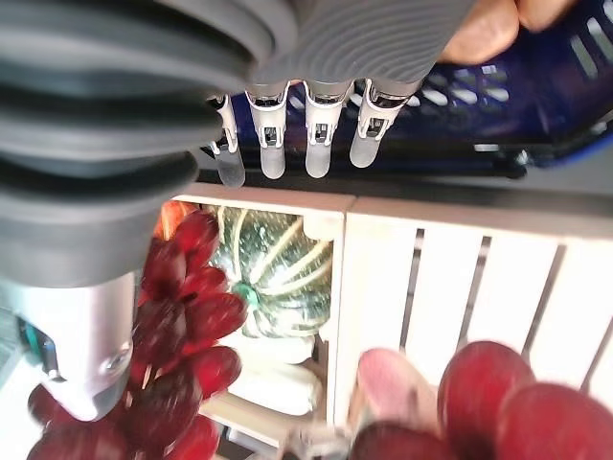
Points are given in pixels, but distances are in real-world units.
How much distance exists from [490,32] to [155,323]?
1.332ft

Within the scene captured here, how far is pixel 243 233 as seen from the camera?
393 millimetres

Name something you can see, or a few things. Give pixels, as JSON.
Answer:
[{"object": "squash", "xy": [273, 273]}]

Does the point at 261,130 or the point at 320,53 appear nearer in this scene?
the point at 320,53

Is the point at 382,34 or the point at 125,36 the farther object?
the point at 382,34

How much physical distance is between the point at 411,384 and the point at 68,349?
0.245ft

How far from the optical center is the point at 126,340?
0.072 metres

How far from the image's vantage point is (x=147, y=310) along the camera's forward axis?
11.3 cm

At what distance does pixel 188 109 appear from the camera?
5.8 cm

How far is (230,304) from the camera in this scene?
129mm

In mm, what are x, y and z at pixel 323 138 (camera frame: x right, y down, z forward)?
(17, -57, 163)

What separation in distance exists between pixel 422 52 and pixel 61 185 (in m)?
0.088

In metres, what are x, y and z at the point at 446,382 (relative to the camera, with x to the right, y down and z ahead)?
(0.034, 0.030, 0.067)

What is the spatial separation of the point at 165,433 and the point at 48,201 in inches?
3.47

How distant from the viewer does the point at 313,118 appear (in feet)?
0.496

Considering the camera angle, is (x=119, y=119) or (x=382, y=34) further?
(x=382, y=34)

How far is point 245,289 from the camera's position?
0.413 metres

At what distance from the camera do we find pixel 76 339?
0.063 metres
